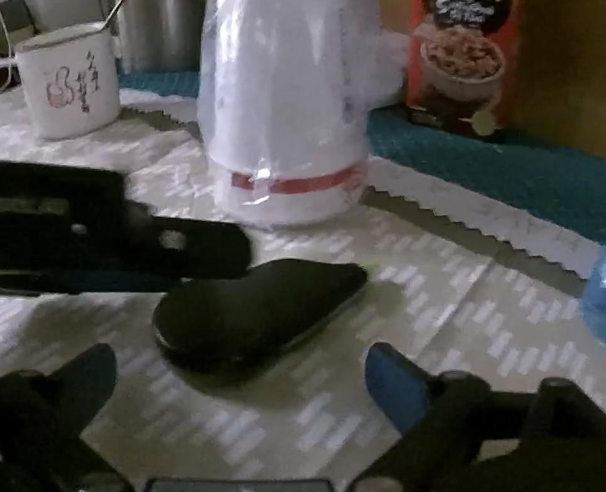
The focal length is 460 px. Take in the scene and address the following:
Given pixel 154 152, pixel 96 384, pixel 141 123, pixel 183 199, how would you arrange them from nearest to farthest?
pixel 96 384 < pixel 183 199 < pixel 154 152 < pixel 141 123

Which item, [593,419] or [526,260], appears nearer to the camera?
[593,419]

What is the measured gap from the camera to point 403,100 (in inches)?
14.62

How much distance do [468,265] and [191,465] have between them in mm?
141

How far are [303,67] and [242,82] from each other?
0.030 m

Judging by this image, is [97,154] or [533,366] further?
[97,154]

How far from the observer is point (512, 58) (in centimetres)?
30.6

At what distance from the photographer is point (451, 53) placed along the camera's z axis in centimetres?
31.7

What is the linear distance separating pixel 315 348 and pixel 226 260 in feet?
0.165

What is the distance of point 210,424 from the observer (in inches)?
5.41

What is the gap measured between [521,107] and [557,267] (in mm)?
258

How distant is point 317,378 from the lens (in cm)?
15.2

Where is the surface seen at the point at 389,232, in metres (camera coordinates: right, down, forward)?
(0.042, -0.006, 0.220)

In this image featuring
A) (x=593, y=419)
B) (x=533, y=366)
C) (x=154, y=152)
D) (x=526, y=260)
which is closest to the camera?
(x=593, y=419)

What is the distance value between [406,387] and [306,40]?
145mm

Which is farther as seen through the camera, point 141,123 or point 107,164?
point 141,123

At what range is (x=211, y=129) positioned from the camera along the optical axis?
0.225 meters

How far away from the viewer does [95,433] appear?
13.2 centimetres

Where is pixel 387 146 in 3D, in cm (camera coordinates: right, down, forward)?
(5.9, -6.7, 30.9)

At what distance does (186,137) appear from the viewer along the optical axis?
311 mm

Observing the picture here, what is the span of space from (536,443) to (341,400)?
88 millimetres

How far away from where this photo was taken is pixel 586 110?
355mm

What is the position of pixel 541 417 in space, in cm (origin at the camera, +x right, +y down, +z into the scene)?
(4.5, 3.2, 7.4)
